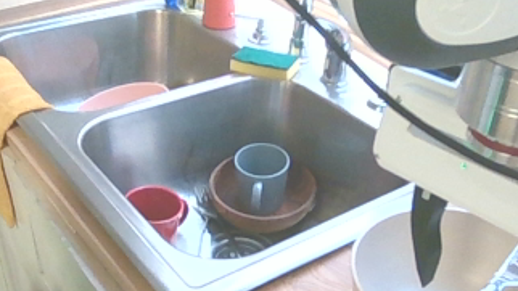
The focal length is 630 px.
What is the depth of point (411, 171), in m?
0.47
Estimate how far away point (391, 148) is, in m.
0.48
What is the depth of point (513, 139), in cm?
37.5
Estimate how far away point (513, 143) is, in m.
0.39
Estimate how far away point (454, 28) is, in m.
0.30
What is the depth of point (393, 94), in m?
0.46
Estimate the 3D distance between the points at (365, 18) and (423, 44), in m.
0.03
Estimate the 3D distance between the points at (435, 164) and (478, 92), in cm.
8.6
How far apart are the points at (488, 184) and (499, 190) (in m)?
0.008
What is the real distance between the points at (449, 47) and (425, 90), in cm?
13.3
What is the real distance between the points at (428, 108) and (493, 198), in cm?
7.5
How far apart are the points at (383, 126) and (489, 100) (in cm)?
11.0
